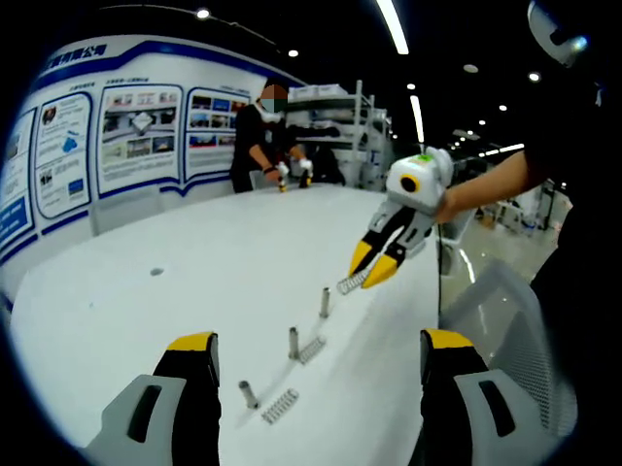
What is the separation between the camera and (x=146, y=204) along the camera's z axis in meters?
0.760

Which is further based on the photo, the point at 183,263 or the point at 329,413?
the point at 183,263

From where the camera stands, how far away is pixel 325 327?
0.314 m

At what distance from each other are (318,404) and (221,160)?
2.626 metres

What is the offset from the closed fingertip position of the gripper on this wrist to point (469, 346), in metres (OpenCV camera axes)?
(0.071, -0.006, -0.046)

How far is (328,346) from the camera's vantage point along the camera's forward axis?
0.279m

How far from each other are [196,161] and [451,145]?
5.608 meters

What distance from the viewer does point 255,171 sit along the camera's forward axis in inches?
56.12

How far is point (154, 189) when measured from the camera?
31.14 inches

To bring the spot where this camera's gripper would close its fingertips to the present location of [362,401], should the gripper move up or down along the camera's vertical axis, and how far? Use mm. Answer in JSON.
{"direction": "down", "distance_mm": 144}

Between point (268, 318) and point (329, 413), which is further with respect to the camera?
point (268, 318)

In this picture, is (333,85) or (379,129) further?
(379,129)

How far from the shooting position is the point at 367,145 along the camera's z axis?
2.644m

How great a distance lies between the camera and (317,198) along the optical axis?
48.77 inches

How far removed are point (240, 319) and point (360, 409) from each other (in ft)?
0.765

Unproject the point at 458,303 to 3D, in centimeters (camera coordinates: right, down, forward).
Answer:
(26.2, 12.1, 30.2)

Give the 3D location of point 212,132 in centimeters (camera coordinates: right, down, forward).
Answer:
(-122.5, -124.6, 197.9)

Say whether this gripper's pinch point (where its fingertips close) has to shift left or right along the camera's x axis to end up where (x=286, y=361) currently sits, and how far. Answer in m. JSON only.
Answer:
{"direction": "left", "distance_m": 0.045}

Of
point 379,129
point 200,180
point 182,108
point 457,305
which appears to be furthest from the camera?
point 379,129

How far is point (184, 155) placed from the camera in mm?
1771

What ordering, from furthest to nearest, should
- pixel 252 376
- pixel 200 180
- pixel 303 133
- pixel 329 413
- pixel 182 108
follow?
pixel 303 133, pixel 200 180, pixel 182 108, pixel 252 376, pixel 329 413

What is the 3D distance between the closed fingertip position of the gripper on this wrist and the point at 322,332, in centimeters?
20.9

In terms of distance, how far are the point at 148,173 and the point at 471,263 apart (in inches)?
144.72

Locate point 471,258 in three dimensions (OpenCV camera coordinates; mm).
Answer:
(1972, 262, 2069)

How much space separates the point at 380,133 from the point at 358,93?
4.838ft

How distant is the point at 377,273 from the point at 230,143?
8.693 feet

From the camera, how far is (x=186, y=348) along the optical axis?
0.245 ft
